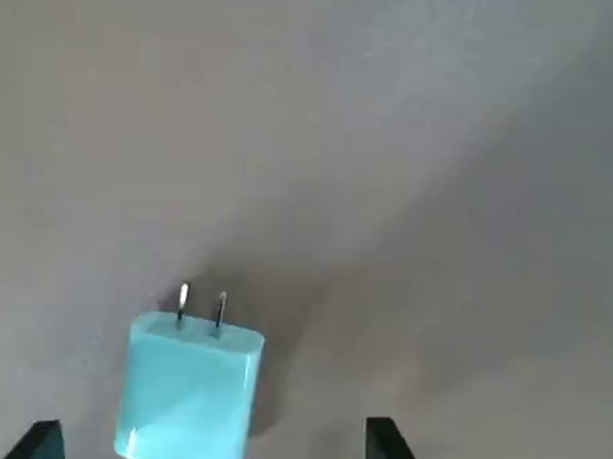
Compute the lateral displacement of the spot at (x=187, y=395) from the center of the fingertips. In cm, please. 1.0 left
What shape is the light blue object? a rounded rectangular block
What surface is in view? It is a plain, smooth greyish surface with soft shadows on it.
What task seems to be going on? picking up or placing a plug adapter
